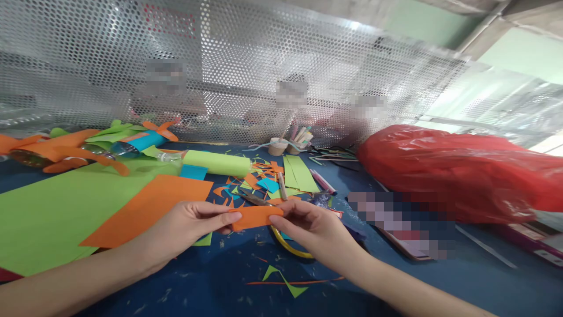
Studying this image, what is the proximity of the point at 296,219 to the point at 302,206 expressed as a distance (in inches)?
1.88

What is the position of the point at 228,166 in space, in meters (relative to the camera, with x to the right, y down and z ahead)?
(-0.130, 0.026, 0.322)

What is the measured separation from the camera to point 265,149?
56.3cm

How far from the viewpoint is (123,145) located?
11.07 inches

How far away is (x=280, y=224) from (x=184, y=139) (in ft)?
1.73

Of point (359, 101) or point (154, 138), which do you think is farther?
point (359, 101)

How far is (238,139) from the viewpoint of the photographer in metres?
0.55

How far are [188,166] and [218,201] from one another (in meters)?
0.13

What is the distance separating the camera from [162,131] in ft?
1.25

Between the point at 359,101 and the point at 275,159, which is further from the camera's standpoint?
the point at 359,101

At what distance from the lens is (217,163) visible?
313mm

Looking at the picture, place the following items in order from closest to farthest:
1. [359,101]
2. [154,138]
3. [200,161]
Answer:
[200,161] < [154,138] < [359,101]

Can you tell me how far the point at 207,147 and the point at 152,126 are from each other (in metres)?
0.18

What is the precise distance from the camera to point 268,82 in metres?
1.82

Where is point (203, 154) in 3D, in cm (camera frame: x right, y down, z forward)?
(-18.8, -1.3, 30.7)

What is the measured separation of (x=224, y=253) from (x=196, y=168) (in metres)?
0.21

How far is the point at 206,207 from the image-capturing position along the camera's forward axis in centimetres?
16.7

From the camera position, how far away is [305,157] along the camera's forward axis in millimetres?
577

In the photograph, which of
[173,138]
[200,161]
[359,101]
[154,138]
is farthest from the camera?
[359,101]

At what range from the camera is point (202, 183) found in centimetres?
28.7

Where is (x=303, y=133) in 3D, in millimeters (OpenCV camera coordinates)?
(77, -122, 532)

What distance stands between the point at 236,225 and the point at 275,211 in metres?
0.06

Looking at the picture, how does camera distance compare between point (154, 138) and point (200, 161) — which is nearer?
point (200, 161)
